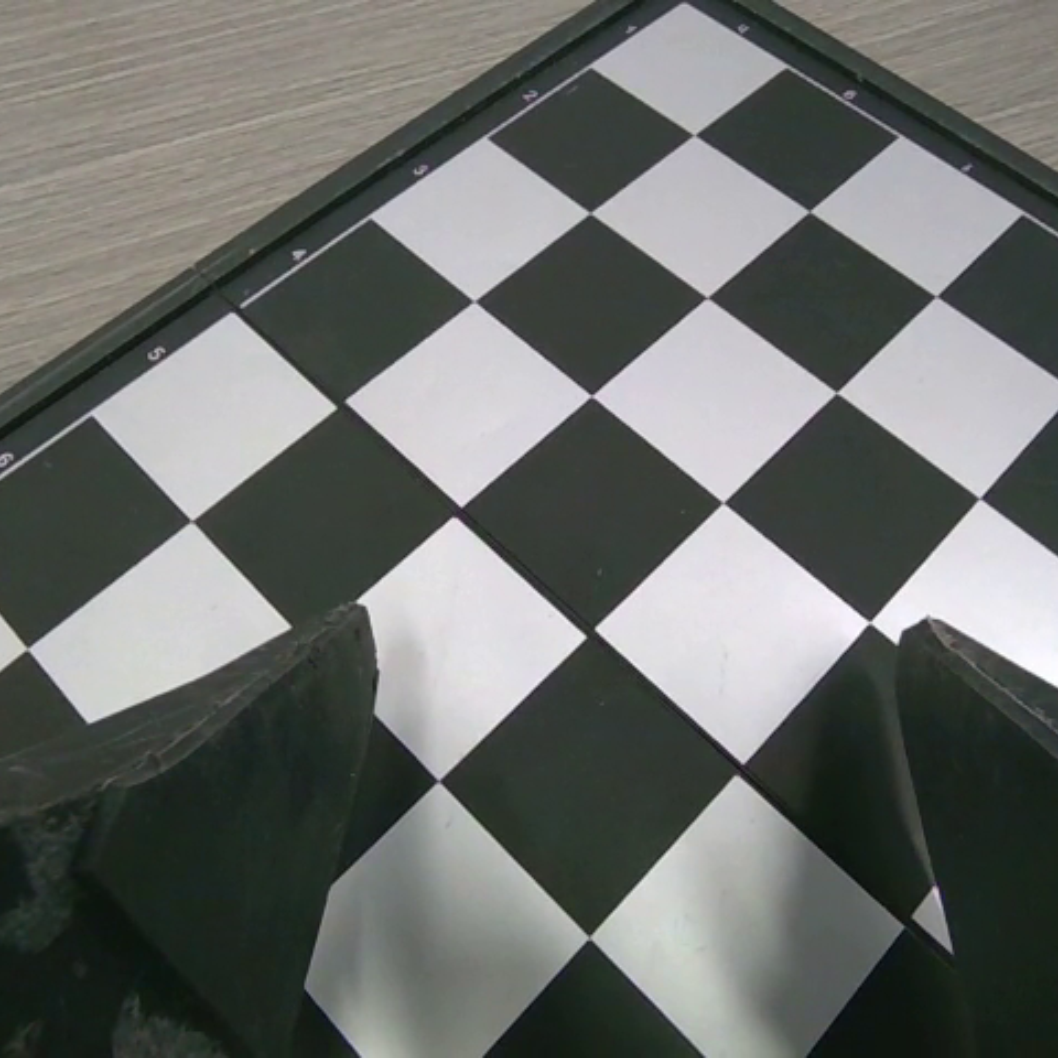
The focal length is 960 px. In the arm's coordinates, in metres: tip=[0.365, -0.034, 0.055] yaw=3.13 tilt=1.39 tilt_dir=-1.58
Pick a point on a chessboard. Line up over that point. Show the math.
Chessboard: at (695, 380)
Going straight down, the gripper lands at: (634, 684)
Gap right in the image: about 0.011 m
Gap up in the image: about 0.065 m
Image right, in the arm's axes = (cos(yaw), sin(yaw)) = (cos(3.13), sin(3.13)) = (-1.000, 0.012)
Image up, in the arm's axes = (-sin(yaw), cos(yaw)) = (-0.012, -1.000)
Move = gap right * image right + gap up * image up = 0.011 * (-1.000, 0.012) + 0.065 * (-0.012, -1.000) = (-0.012, -0.065) m
Goal = tip + move = (0.365, -0.034) + (-0.012, -0.065) = (0.353, -0.099) m
Distance to move = sqrt((-0.012)^2 + (-0.065)^2) = 0.066 m
Lined up before the move (within 0.02 m)? 0.066 >= 0.02, so no
